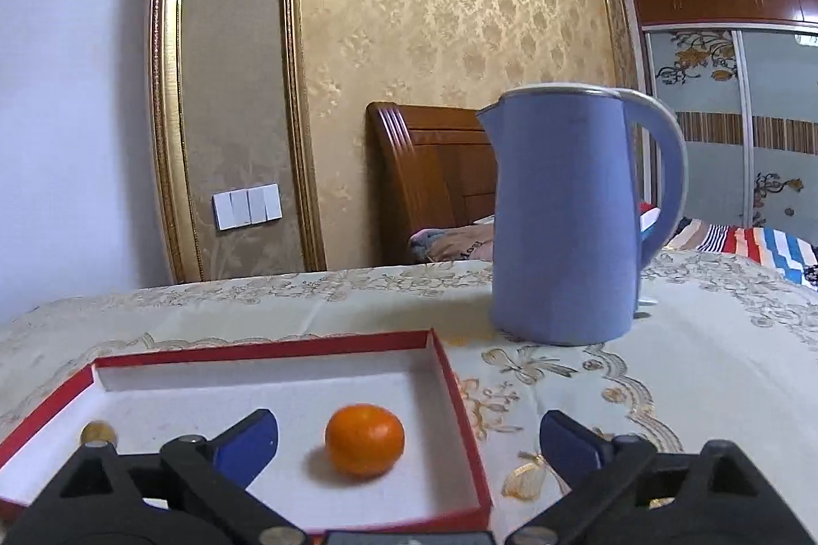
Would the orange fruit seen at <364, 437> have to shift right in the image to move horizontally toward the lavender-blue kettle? yes
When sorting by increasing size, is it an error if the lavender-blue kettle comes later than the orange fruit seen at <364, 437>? no
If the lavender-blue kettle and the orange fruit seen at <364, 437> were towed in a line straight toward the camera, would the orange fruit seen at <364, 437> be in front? yes
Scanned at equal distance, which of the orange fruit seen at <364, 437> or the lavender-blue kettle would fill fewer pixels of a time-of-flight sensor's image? the orange fruit
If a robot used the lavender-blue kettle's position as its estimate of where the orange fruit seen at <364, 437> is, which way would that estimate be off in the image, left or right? right
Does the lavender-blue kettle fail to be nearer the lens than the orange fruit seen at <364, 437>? yes
